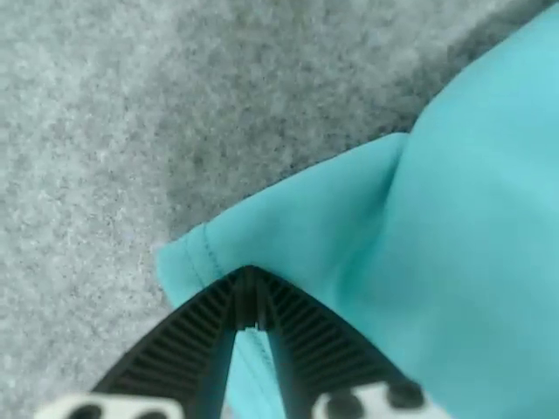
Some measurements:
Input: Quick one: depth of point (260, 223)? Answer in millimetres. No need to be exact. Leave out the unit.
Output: 119
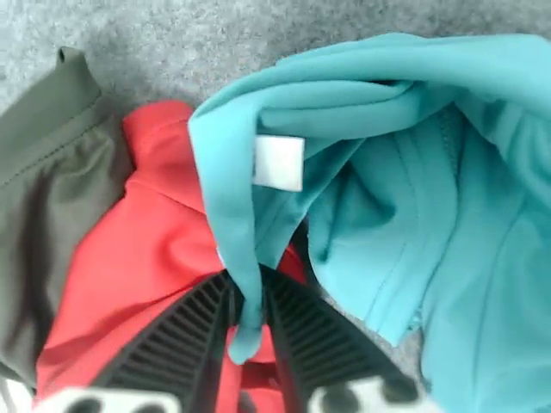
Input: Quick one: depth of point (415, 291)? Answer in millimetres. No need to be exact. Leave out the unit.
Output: 138
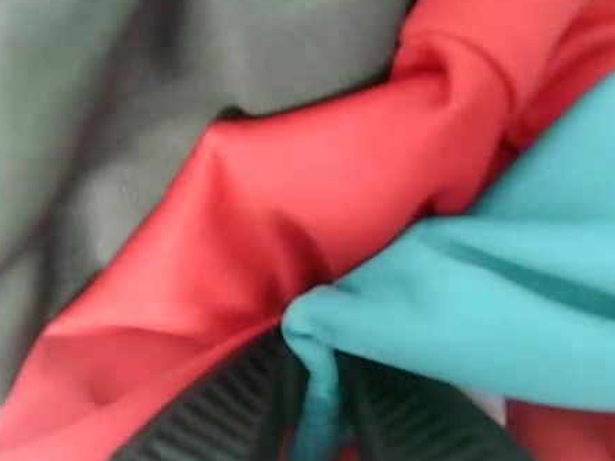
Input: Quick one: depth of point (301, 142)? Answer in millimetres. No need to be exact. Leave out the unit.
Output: 110
